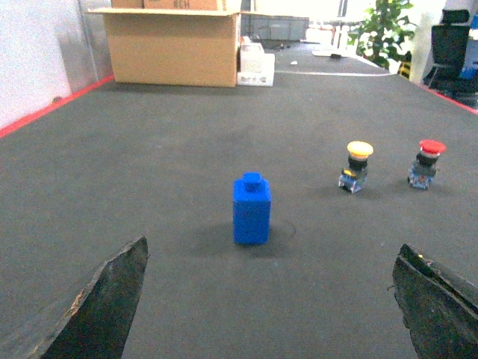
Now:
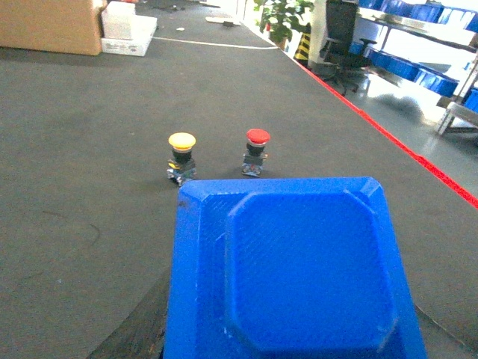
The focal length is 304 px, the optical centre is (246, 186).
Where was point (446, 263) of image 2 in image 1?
out of view
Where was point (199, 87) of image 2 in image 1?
[332, 110]
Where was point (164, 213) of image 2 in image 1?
[347, 215]
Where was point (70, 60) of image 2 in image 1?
[216, 92]
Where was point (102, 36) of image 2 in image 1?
[238, 70]
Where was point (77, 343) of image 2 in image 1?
[310, 318]
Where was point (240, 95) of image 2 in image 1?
[374, 116]
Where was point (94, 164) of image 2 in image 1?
[267, 172]
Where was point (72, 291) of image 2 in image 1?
[289, 273]
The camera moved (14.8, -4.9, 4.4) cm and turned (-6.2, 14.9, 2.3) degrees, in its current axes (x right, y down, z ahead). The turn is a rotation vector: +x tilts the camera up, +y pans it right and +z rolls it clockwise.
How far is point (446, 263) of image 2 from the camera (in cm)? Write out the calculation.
Match in image 1: out of view, so can't triangulate
Estimated depth ≈ 43.7 cm
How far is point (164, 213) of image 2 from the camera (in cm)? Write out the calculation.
Match in image 1: (347, 215)
Lens distortion: small
Corrected for the turn = (347, 215) rotated by (6.2, -14.9, -2.3) degrees = (265, 179)
Shift in x = 265 − 164 = 101 px
Pixels from centre = 265 − 246 = 19 px
Depth = (focal length × move right − pixels from centre × move ahead) ÷ shift = (304 × 14.8 − 19 × 4.4) ÷ 101 = (4499.2 − 83.6) ÷ 101 = 4415.6 ÷ 101 = 43.7 cm
